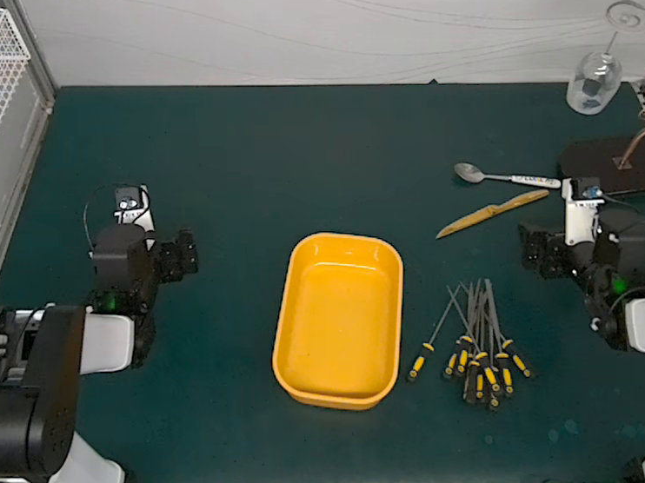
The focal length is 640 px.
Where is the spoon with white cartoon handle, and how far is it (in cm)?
(462, 170), 109.5 cm
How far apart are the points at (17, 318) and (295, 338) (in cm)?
45.0
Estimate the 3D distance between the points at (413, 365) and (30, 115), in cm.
85.1
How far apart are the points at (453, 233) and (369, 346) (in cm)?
23.8
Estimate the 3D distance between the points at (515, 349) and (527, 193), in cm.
27.7
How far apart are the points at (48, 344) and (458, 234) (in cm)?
69.0
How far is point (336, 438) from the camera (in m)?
0.829
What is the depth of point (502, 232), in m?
1.035
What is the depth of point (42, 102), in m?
1.250
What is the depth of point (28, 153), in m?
1.198
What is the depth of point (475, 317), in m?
0.924
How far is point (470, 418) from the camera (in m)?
0.844
